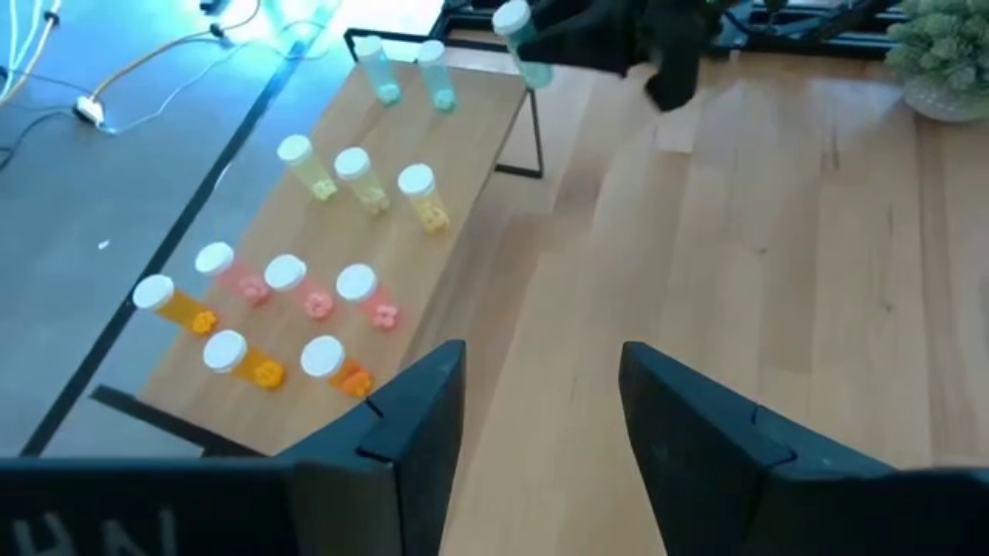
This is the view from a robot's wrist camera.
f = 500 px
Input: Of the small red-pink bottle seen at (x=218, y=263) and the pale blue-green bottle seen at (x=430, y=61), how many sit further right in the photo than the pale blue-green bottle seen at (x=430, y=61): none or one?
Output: none
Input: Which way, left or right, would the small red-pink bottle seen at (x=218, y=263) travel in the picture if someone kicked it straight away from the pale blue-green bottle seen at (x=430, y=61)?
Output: left
